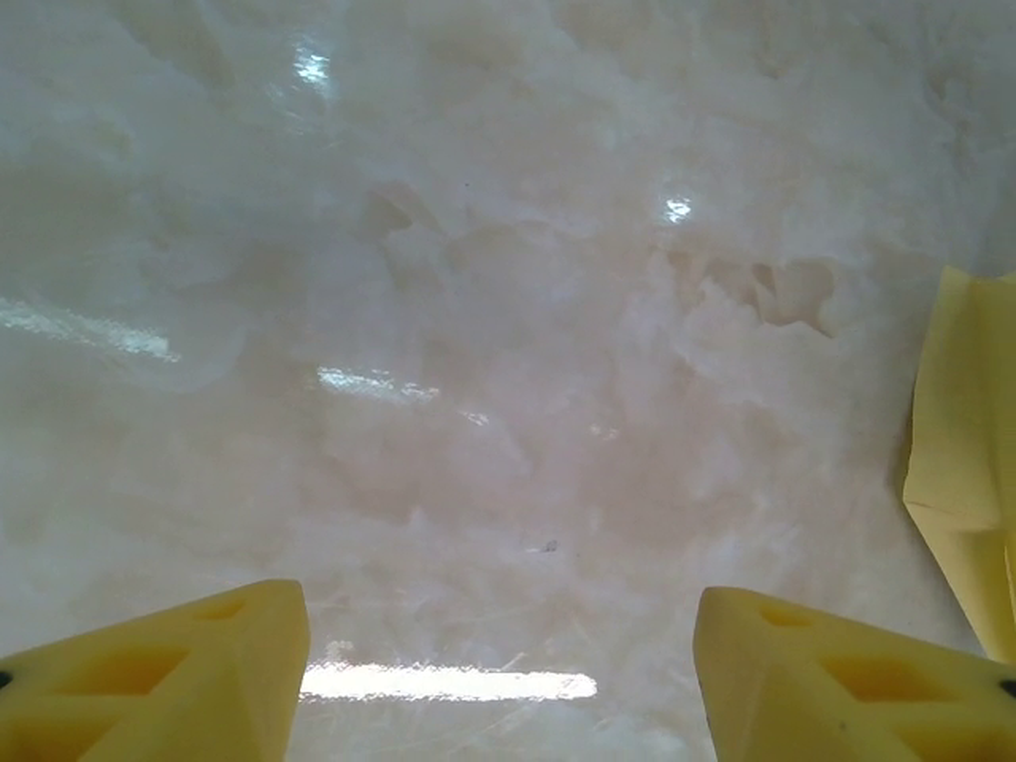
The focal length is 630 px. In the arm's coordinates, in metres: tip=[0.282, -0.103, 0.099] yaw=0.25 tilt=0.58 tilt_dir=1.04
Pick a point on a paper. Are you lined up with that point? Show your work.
Paper: pixel (961, 475)
Where the gripper would land: (371, 493)
Offset right in the picture ≈ 0.244 m
Offset up in the picture ≈ -0.011 m, ignoring height (the point only appears above the landing spot because of the viewpoint)
Picture right, in the arm's axes = (cos(yaw), sin(yaw)) = (cos(0.25), sin(0.25)) = (0.969, 0.247)
Picture up, in the arm's axes = (-sin(yaw), cos(yaw)) = (-0.247, 0.969)
Move = offset right · picture right + offset up · picture up = 0.244 · (0.969, 0.247) + (-0.011) · (-0.247, 0.969) = (0.239, 0.050) m
New position = tip + move = (0.282, -0.103) + (0.239, 0.050) = (0.521, -0.053) m
Distance to move = √(0.239² + 0.050²) = 0.244 m
Lined up (within 0.02 m)? 0.244 ≥ 0.02, so no
